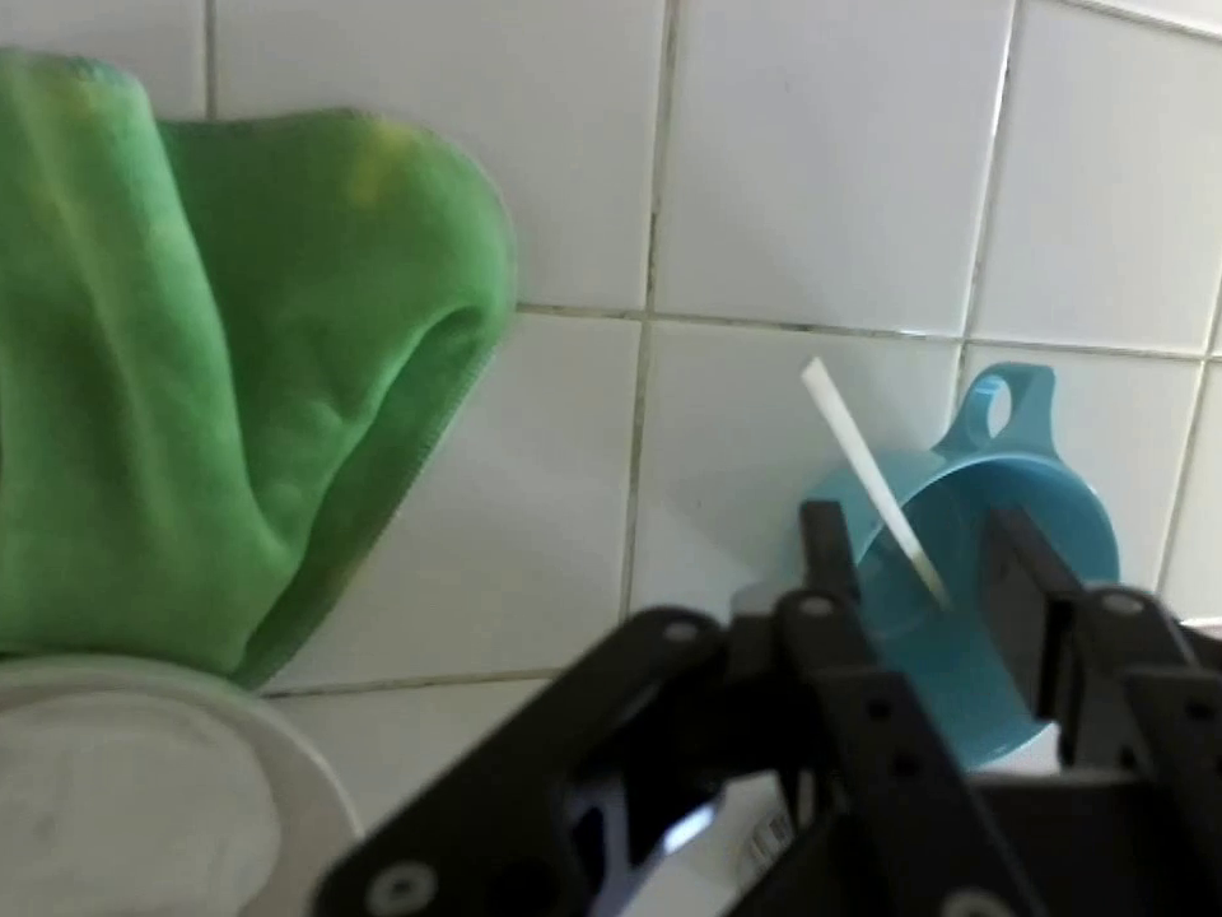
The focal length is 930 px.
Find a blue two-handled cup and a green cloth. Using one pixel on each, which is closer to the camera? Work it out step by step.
Blue two-handled cup: pixel (964, 679), depth ≈ 29.9 cm
Green cloth: pixel (222, 288), depth ≈ 22.5 cm
Depths: 22.5 < 29.9
Closer to the camera: green cloth
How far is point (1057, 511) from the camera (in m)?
0.284
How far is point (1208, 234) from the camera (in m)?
0.343
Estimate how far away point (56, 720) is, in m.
0.226
